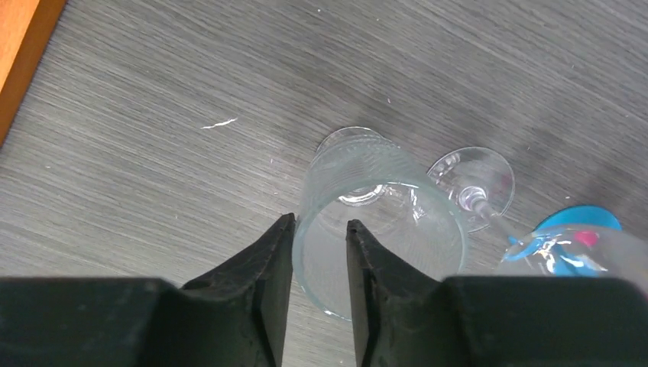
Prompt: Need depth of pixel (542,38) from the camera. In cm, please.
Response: 20.2 centimeters

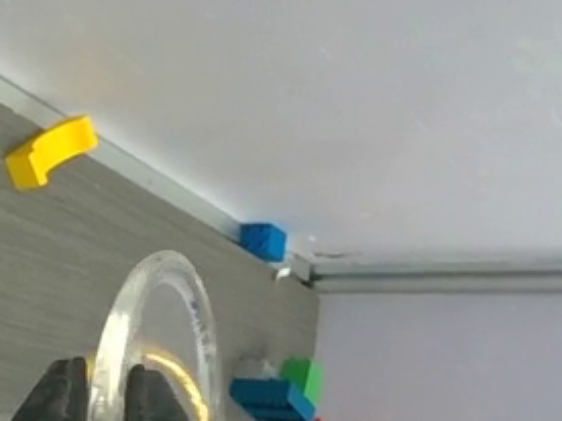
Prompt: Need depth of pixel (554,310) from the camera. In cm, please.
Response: 99.1 centimeters

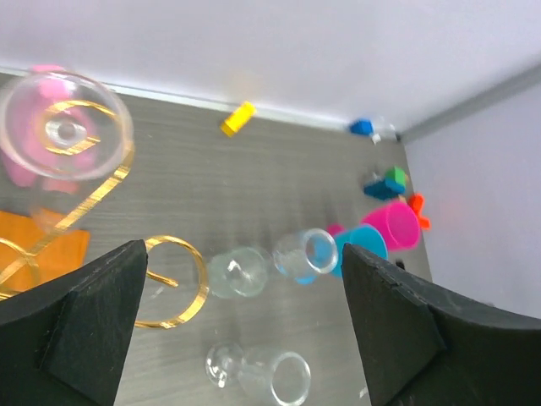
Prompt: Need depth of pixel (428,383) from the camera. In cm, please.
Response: 8.1 centimeters

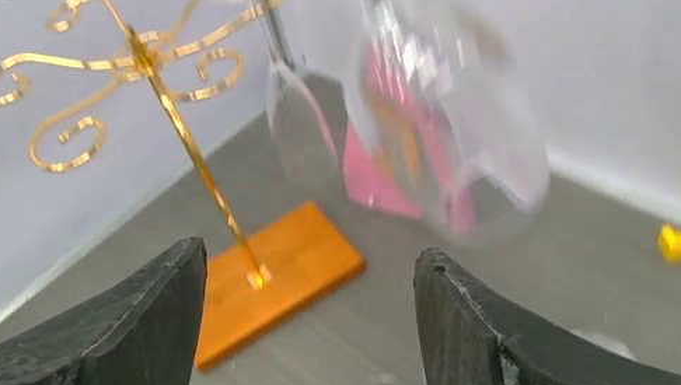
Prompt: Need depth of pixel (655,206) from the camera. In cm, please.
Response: 66.9 centimeters

